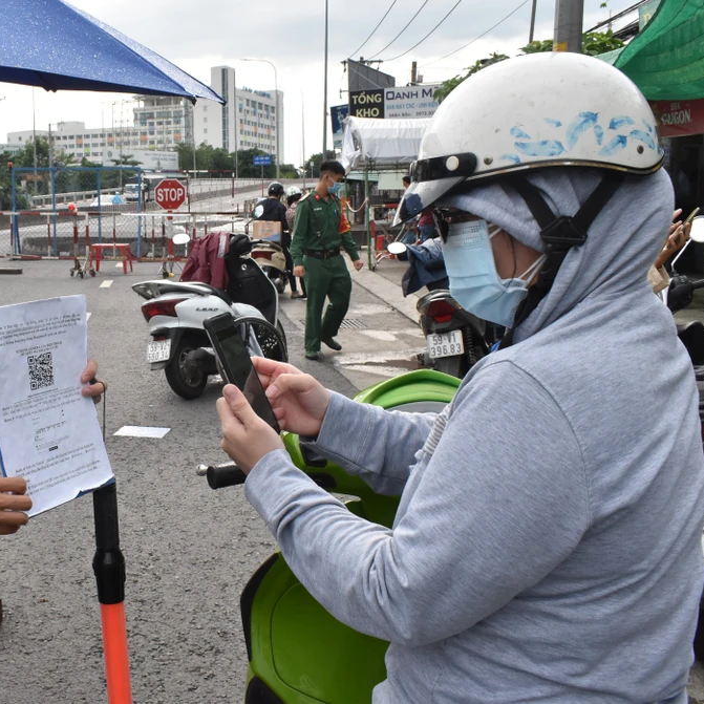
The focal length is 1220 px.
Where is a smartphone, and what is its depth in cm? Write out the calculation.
Position in the image: (238, 365)
Edge pixels: (212, 317), (275, 431)
Size in pixels = √((275 − 212)² + (431 − 317)²) = 130 px
Real size ≈ 15.8 cm
Depth = focal length × real size ÷ size in pixels = 1220 × 15.8 ÷ 130 = 148.3 cm
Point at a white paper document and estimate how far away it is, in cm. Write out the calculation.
Position in the image: (42, 399)
Edge pixels: (25, 304), (63, 502)
Size in pixels = √((63 − 25)² + (502 − 304)²) = 202 px
Real size ≈ 26.2 cm
Depth = focal length × real size ÷ size in pixels = 1220 × 26.2 ÷ 202 = 158.2 cm
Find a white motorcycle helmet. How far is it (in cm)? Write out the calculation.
Position in the image: (535, 139)
Edge pixels: (399, 204), (646, 103)
Size in pixels = √((646 − 399)² + (204 − 103)²) = 267 px
Real size ≈ 27.4 cm
Depth = focal length × real size ÷ size in pixels = 1220 × 27.4 ÷ 267 = 125.2 cm
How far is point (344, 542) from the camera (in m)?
1.256
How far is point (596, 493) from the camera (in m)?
1.162
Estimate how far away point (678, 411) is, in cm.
121.2
